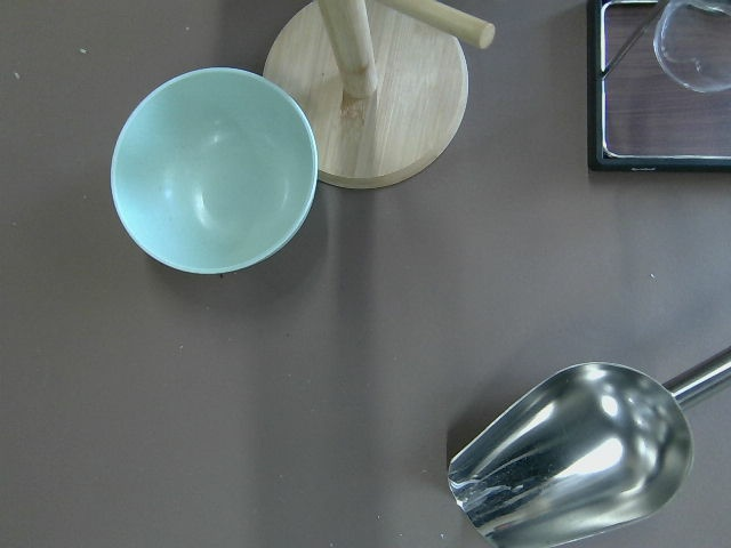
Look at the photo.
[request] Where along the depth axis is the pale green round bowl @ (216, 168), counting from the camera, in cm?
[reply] 38.1
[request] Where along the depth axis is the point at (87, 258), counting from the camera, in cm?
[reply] 39.5
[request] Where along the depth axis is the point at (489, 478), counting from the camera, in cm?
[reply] 34.0
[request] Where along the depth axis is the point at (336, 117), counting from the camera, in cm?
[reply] 37.9
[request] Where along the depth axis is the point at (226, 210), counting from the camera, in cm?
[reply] 37.8
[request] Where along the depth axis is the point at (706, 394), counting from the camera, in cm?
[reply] 30.6
